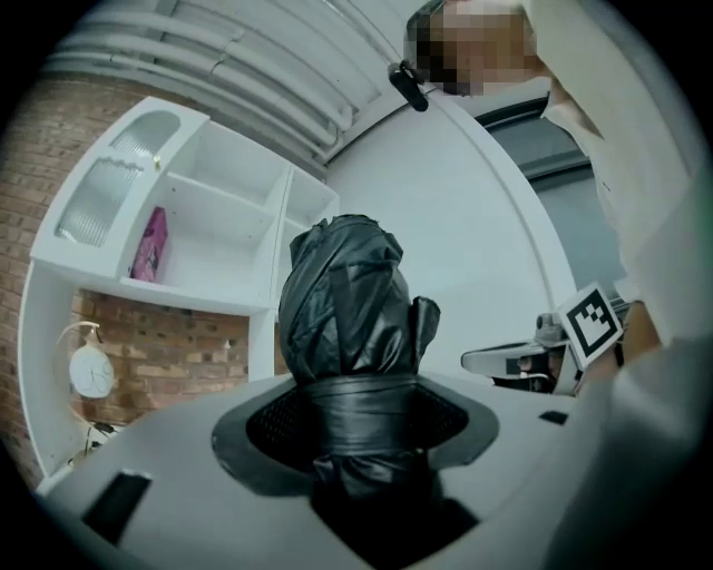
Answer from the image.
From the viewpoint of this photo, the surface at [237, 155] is 53.1 cm away.
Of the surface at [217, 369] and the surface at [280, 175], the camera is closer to the surface at [217, 369].
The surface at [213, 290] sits 54.0 cm from the camera.
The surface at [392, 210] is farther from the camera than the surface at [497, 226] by 34.5 cm.
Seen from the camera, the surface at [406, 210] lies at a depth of 78.4 cm.
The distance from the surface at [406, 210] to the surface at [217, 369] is 112.2 cm.
